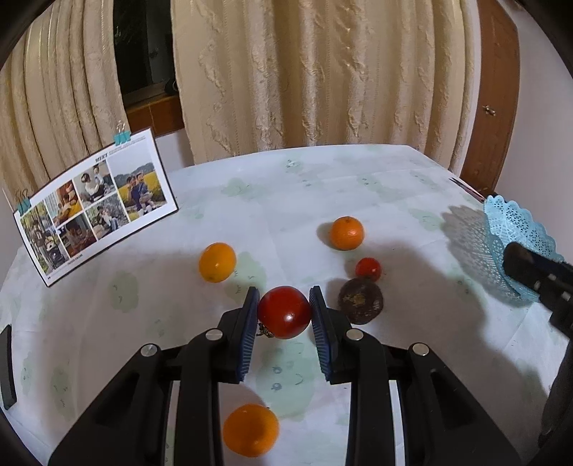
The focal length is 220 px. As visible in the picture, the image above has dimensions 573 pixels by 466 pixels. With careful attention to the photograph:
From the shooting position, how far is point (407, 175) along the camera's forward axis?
38.1cm

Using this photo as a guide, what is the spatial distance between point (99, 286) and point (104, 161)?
0.580 feet

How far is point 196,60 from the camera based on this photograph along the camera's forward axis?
0.40 m

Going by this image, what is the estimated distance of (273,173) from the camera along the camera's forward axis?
0.38 metres

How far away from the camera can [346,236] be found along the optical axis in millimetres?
229

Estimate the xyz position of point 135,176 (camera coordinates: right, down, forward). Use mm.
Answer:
(-220, -88, 264)

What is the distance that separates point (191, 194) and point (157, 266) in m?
0.16

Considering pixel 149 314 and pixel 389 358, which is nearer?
pixel 389 358

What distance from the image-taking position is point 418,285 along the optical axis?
19.8cm

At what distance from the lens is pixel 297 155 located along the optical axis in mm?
416

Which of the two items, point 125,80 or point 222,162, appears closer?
point 222,162

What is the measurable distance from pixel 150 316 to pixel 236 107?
0.54 meters

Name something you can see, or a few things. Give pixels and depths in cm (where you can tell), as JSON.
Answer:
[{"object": "wooden door", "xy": [498, 108]}, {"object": "dark brown fruit", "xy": [361, 301], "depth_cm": 16.9}, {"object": "photo calendar", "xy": [93, 206]}, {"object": "small red tomato", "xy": [368, 269], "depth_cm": 19.9}]

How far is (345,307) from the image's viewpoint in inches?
6.86

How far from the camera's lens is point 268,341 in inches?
6.73

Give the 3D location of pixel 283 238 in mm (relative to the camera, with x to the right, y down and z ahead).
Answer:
(-1, 3, 262)

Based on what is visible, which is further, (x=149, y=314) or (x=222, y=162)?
(x=222, y=162)

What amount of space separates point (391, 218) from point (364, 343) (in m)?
0.26
